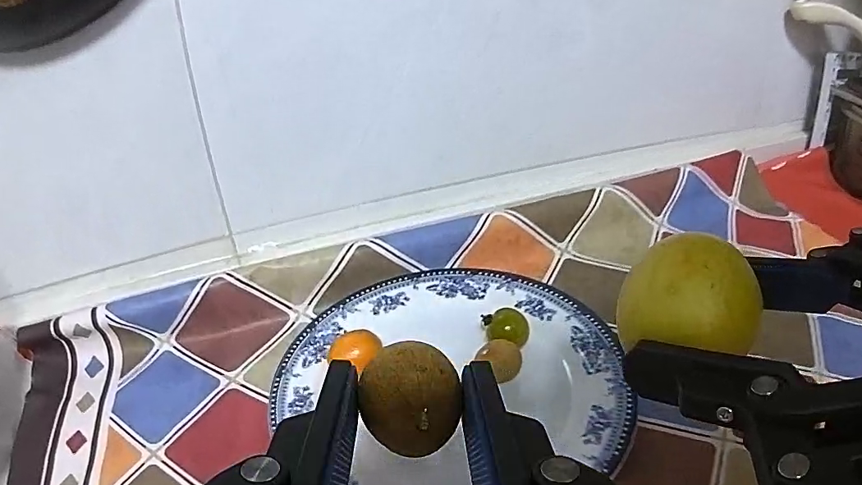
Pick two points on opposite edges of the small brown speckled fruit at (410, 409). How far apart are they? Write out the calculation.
Actual size ≈ 2.8 cm
Endpoints: (410, 340), (410, 457)
Size in the image = 457 - 340 = 117 px
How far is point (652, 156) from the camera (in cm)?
45.6
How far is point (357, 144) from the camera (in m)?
0.366
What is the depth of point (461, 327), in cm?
34.6
